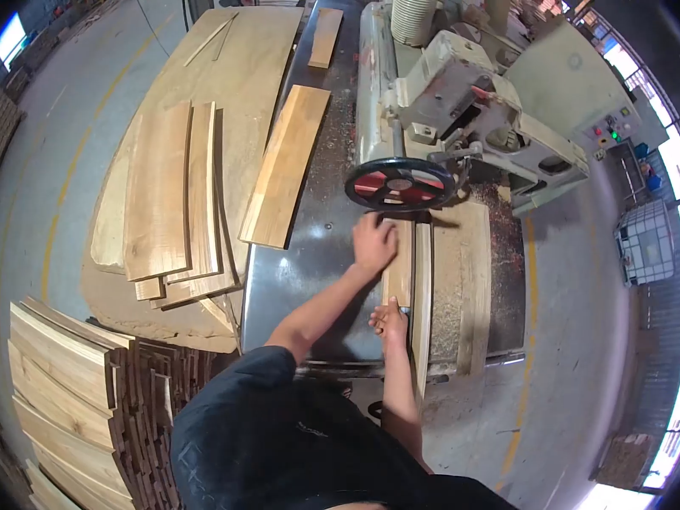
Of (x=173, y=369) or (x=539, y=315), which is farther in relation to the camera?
(x=539, y=315)

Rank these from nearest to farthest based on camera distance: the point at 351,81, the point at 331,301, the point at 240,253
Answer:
the point at 331,301
the point at 240,253
the point at 351,81

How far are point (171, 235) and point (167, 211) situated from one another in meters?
0.064

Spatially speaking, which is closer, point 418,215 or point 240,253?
point 240,253

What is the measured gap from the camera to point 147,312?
54.9 cm

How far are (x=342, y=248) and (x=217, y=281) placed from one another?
322mm

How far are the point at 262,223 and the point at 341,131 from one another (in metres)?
0.365

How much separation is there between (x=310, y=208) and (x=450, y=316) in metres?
0.484

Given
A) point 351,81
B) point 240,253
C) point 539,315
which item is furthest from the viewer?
point 539,315

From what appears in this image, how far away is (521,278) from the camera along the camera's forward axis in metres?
0.761

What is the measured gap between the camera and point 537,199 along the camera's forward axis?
2.748 feet

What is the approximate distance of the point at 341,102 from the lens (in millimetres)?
740

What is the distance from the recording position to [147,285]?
500 millimetres

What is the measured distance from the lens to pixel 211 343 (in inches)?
23.12

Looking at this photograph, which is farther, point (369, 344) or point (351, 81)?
point (351, 81)

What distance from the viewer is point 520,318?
0.731 meters

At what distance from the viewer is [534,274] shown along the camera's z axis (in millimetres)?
1916

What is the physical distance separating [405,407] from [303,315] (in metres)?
0.274

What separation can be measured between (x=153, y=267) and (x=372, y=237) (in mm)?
523

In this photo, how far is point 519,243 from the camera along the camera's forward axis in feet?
2.547

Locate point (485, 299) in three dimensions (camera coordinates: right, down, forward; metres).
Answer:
(0.434, 0.132, 0.685)

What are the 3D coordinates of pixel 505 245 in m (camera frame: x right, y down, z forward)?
(0.570, -0.032, 0.772)

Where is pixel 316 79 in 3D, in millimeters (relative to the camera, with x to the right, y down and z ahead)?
(-80, -592, 737)
